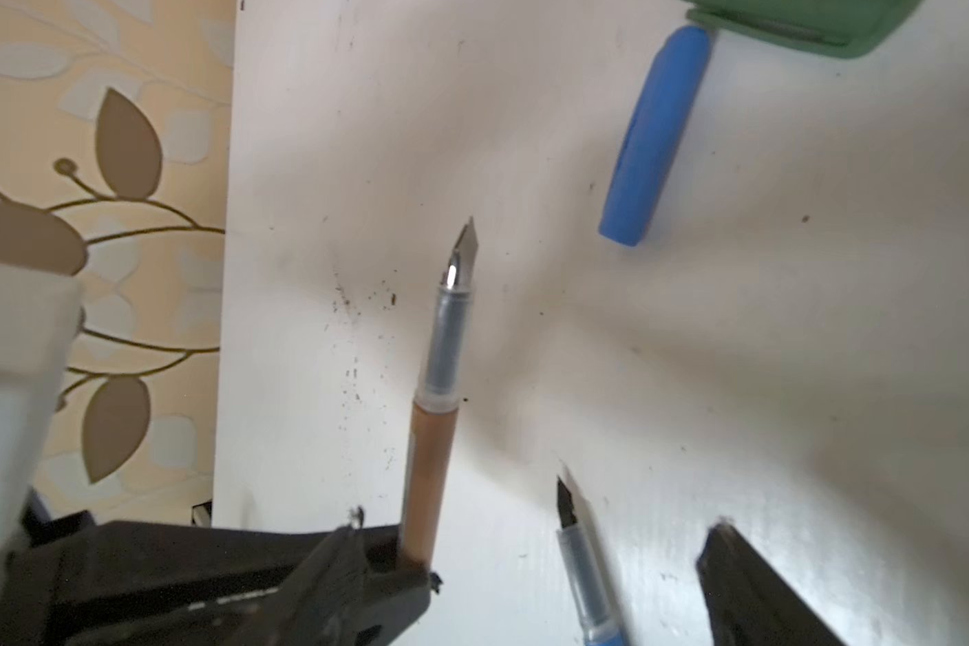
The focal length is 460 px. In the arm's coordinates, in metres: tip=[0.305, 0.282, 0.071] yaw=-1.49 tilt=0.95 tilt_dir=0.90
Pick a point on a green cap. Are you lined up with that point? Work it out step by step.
Green cap: pixel (793, 1)
Where the gripper would land if it went straight down: (670, 489)
Error right in the image ≈ 0.044 m
Error up in the image ≈ 0.113 m
Image right, in the arm's axes = (cos(yaw), sin(yaw)) = (cos(-1.49), sin(-1.49)) = (0.081, -0.997)
Image up, in the arm's axes = (-sin(yaw), cos(yaw)) = (0.997, 0.081)
Move = error right × image right + error up × image up = 0.044 × (0.081, -0.997) + 0.113 × (0.997, 0.081) = (0.116, -0.035) m
Goal = tip + move = (0.305, 0.282) + (0.116, -0.035) = (0.421, 0.247) m
Length of the move = √(0.116² + (-0.035)²) = 0.121 m
Lined up (within 0.02 m)? 0.121 ≥ 0.02, so no
